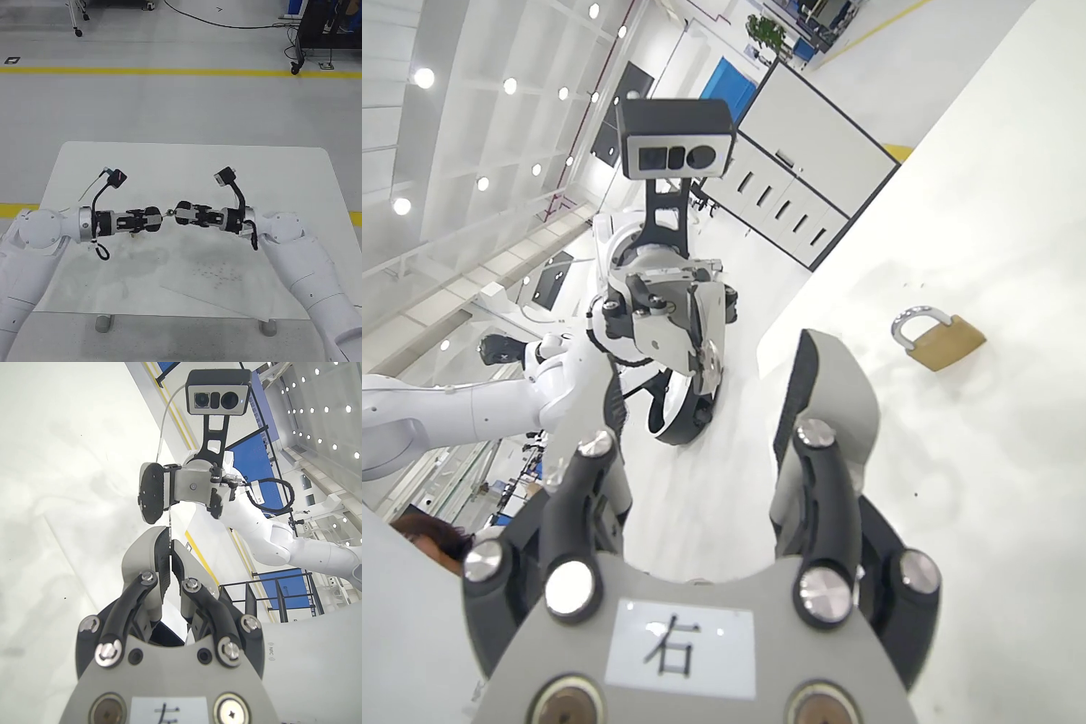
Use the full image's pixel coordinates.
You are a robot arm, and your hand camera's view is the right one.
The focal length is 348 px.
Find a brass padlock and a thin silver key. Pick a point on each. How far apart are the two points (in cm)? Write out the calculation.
Brass padlock: pixel (940, 341), depth ≈ 25.3 cm
Thin silver key: pixel (712, 363), depth ≈ 17.6 cm
Offset in the image plane ≈ 17.6 cm
Depth offset = 25.3 - 17.6 = 7.7 cm
Distance = √(offset in the image plane² + depth offset²) = √(17.6² + 7.7²) = 19.2 cm
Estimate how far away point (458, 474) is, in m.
4.423
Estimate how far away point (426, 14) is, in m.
2.682
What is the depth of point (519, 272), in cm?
552.3
